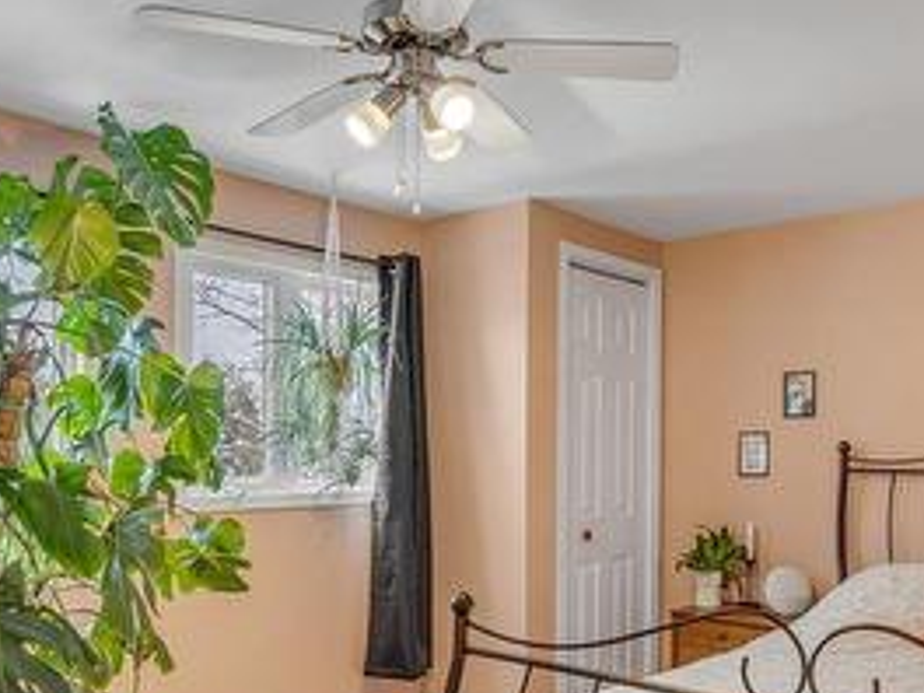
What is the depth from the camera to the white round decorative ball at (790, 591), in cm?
385.0
